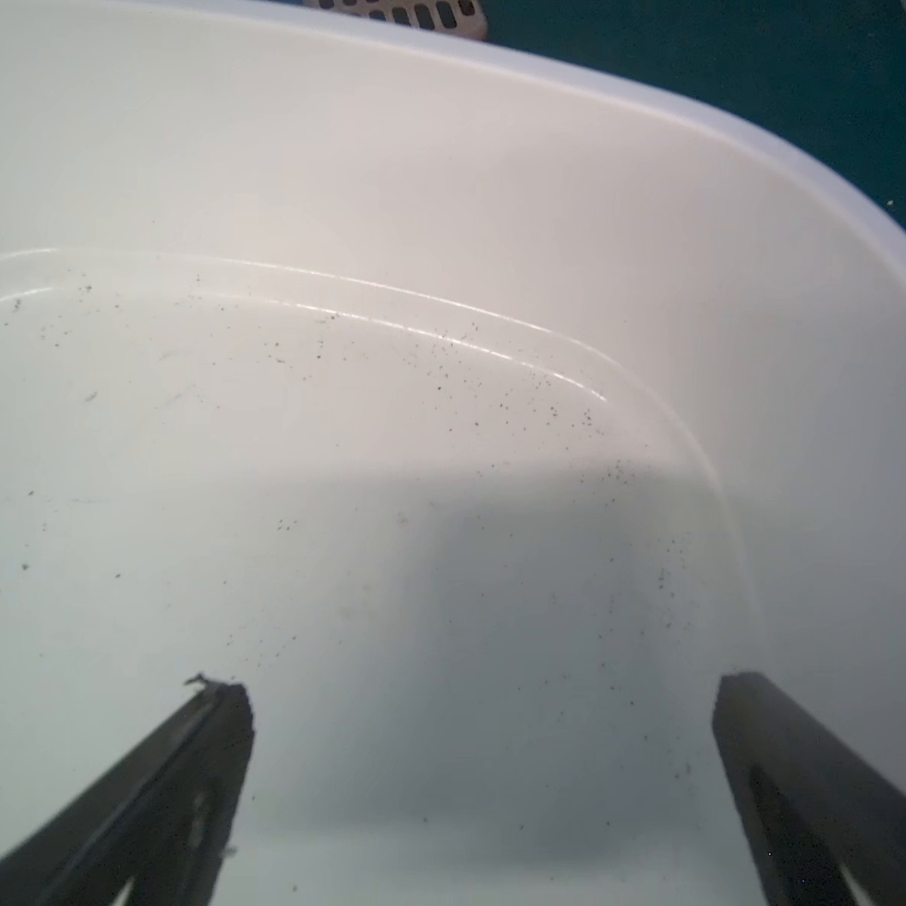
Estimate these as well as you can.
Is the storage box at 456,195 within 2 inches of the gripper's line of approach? no
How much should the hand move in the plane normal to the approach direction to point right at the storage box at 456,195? Left by 0.006 meters / up by 0.081 meters.
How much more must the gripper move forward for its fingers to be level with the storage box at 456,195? Roughly 0.092 meters.
